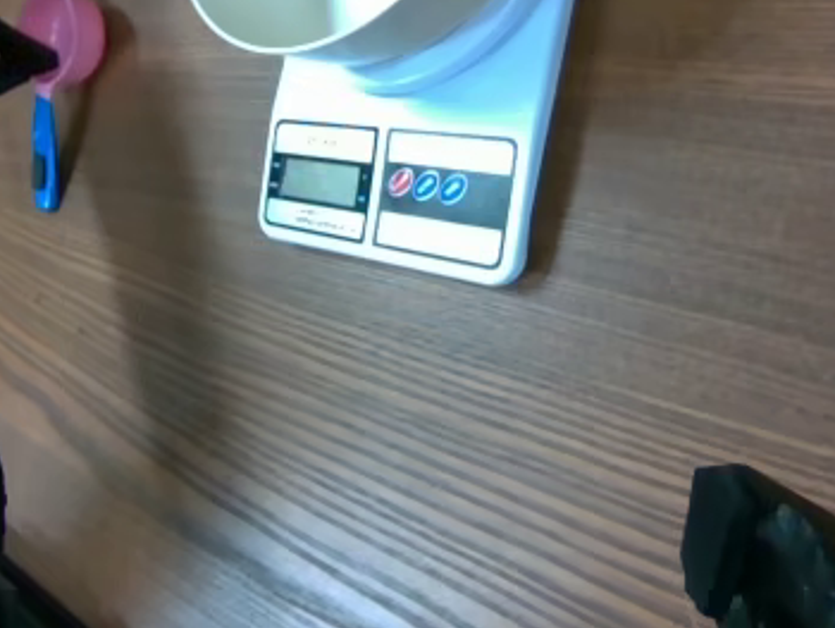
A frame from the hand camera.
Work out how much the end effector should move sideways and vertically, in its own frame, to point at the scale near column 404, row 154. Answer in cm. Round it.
2 to the right, then 5 down
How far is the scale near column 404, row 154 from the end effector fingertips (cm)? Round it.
27
